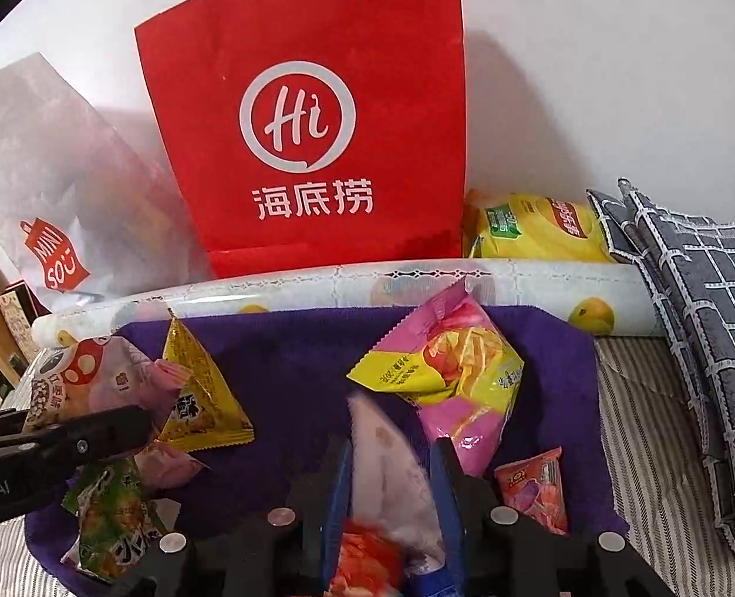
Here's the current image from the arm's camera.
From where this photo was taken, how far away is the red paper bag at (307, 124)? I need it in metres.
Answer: That's 0.226 metres.
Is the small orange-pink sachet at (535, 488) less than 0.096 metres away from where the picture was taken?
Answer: No.
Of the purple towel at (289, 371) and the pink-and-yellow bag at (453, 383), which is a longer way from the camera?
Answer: Looks like the purple towel.
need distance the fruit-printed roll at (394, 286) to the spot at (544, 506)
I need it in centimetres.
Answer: Estimated: 16.3 centimetres.
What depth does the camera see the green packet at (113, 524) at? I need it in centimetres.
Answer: Depth: 11.0 centimetres.
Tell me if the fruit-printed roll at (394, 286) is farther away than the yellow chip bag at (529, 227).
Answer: No.
